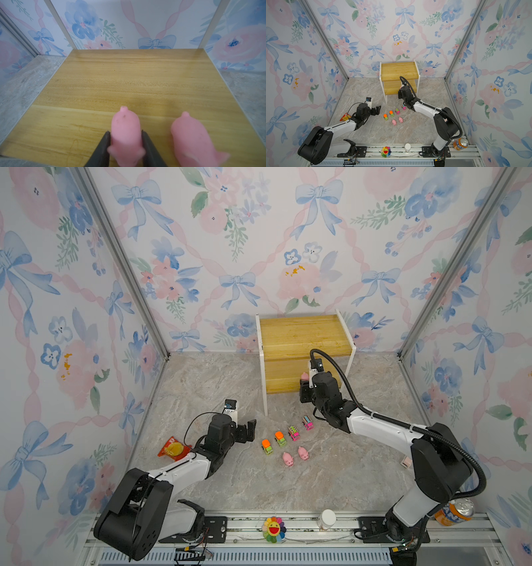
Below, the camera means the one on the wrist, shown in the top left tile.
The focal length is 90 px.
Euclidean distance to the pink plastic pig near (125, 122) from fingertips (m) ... 0.02
